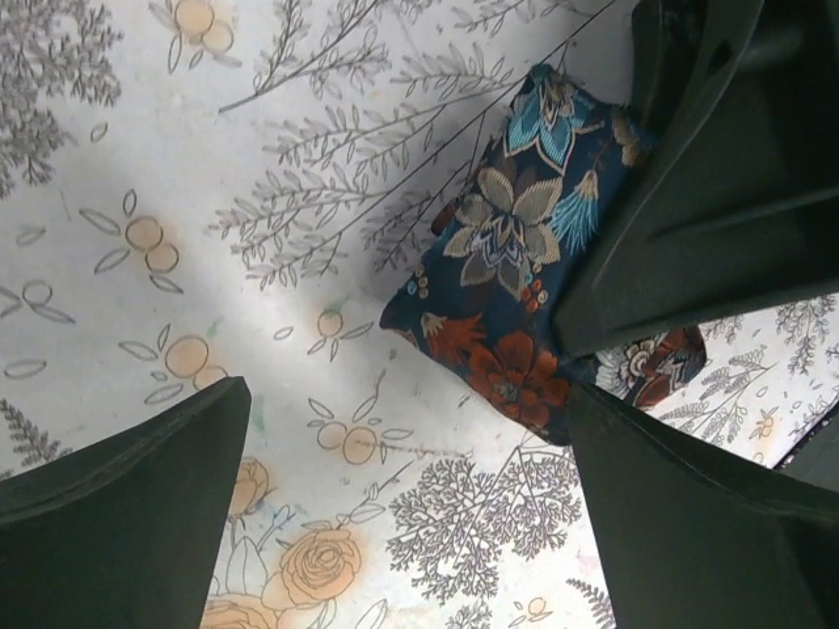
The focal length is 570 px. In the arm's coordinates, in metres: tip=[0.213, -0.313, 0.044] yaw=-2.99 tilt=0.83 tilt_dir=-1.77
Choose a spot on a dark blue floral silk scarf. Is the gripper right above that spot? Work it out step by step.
Dark blue floral silk scarf: pixel (467, 311)
Where the gripper would land: (372, 366)
Offset right in the picture: about 0.016 m
Offset up in the picture: about 0.021 m
Picture right, in the arm's axes = (cos(yaw), sin(yaw)) = (cos(-2.99), sin(-2.99)) = (-0.989, -0.151)
Picture up, in the arm's axes = (-sin(yaw), cos(yaw)) = (0.151, -0.989)
Move = offset right * picture right + offset up * picture up = 0.016 * (-0.989, -0.151) + 0.021 * (0.151, -0.989) = (-0.013, -0.023) m
Goal = tip + move = (0.213, -0.313) + (-0.013, -0.023) = (0.200, -0.336) m
Length of the move = sqrt((-0.013)^2 + (-0.023)^2) = 0.026 m
Lined up (within 0.02 m)? 0.026 >= 0.02, so no
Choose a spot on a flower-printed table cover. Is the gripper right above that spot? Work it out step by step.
Flower-printed table cover: pixel (163, 173)
Where the gripper would land: (372, 366)
Offset right in the picture: about -0.060 m
Offset up in the picture: about 0.059 m
Picture right, in the arm's axes = (cos(yaw), sin(yaw)) = (cos(-2.99), sin(-2.99)) = (-0.989, -0.151)
Picture up, in the arm's axes = (-sin(yaw), cos(yaw)) = (0.151, -0.989)
Move = offset right * picture right + offset up * picture up = -0.060 * (-0.989, -0.151) + 0.059 * (0.151, -0.989) = (0.068, -0.049) m
Goal = tip + move = (0.213, -0.313) + (0.068, -0.049) = (0.281, -0.362) m
Length of the move = sqrt(0.068^2 + (-0.049)^2) = 0.084 m
Lined up (within 0.02 m)? 0.084 >= 0.02, so no
